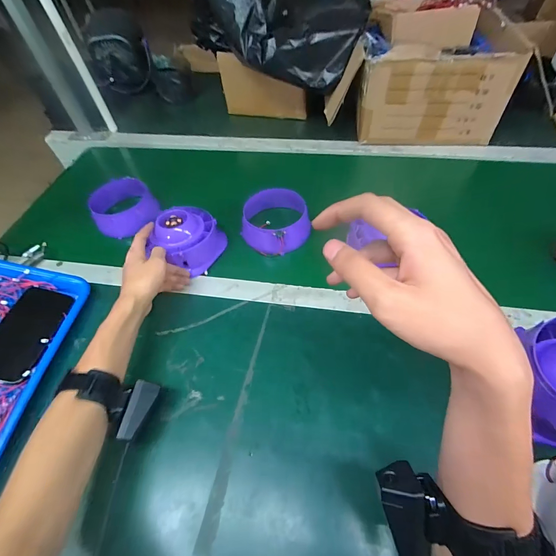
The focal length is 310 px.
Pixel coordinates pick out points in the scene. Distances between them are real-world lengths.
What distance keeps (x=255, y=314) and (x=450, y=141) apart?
597 mm

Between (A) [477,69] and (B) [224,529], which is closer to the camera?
(B) [224,529]

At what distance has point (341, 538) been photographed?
0.979 feet

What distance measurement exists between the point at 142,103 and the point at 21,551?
964 mm

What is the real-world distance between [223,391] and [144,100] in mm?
850

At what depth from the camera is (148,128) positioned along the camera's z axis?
87.7 centimetres

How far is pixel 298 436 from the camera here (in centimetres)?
35.6

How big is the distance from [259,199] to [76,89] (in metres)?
0.588

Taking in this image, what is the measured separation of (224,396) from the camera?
1.302 ft

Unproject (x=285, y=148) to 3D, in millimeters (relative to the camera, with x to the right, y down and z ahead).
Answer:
(20, -310, 771)

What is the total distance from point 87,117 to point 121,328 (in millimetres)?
710

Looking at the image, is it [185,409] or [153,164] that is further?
[153,164]

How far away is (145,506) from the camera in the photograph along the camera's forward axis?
0.324 metres

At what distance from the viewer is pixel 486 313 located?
0.173 metres

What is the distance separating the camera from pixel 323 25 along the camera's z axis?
2.167 ft

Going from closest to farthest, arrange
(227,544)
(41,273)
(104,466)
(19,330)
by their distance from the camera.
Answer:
(227,544) → (104,466) → (19,330) → (41,273)

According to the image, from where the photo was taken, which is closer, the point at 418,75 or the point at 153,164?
the point at 418,75

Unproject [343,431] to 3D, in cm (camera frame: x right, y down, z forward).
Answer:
(7.9, 18.5, 35.5)

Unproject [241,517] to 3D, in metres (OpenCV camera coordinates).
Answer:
(-0.039, 0.259, 0.315)

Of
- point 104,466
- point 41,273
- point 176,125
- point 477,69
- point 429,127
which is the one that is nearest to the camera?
point 104,466

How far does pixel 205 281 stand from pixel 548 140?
0.812m

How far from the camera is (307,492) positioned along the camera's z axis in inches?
12.74

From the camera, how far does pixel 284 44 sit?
632mm
